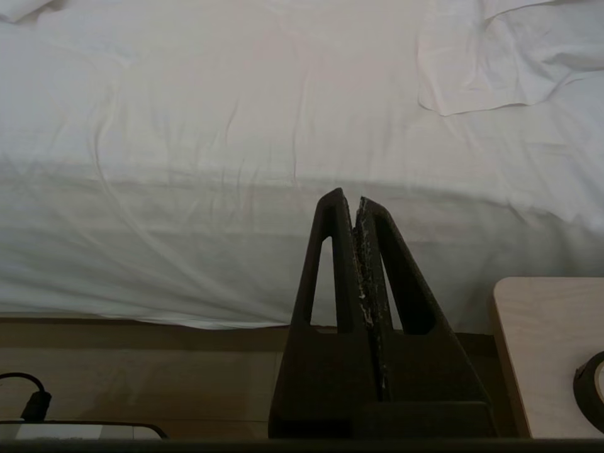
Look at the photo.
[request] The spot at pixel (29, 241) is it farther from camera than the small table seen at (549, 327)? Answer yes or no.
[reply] Yes.
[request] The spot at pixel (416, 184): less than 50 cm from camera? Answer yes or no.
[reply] Yes.
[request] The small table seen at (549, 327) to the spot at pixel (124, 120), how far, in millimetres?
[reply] Roughly 402 mm.
